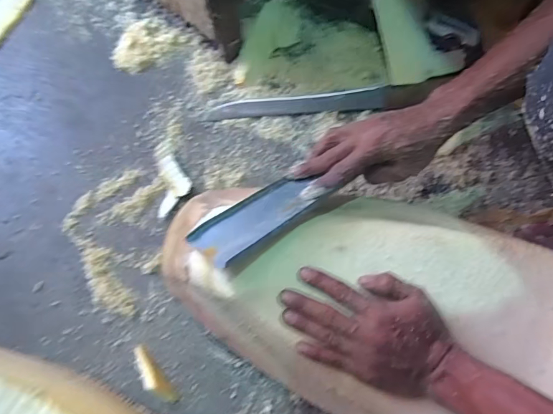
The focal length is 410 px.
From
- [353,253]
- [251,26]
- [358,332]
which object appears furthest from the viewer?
[251,26]

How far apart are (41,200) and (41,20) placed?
0.35 metres

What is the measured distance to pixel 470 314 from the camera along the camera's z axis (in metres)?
0.43

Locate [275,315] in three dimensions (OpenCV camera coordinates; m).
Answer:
(-0.001, 0.114, 0.424)

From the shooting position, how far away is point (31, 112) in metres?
0.68

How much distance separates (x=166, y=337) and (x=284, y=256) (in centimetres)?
22.2

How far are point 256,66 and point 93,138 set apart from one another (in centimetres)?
28.7

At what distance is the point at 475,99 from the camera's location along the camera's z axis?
0.43 m

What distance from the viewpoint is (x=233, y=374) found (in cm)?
51.7

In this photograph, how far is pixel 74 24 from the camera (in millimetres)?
750

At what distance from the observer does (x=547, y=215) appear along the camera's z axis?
0.58 m

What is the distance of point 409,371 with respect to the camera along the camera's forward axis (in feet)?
1.28

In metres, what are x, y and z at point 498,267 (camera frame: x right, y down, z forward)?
(0.235, 0.065, 0.436)

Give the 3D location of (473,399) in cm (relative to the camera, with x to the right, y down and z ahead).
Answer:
(17.2, 16.9, 35.3)

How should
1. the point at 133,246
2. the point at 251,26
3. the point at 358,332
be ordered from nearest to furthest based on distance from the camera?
the point at 358,332, the point at 133,246, the point at 251,26

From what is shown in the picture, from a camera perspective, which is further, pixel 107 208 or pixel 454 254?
pixel 107 208

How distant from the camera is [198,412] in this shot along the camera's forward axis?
50.2 cm

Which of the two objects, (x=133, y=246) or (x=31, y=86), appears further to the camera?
(x=31, y=86)

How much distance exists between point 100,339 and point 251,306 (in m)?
0.24

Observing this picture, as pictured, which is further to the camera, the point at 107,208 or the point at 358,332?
the point at 107,208

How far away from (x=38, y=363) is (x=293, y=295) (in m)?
0.33

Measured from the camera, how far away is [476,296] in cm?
43.1

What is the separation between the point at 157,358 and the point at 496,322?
40.4 centimetres
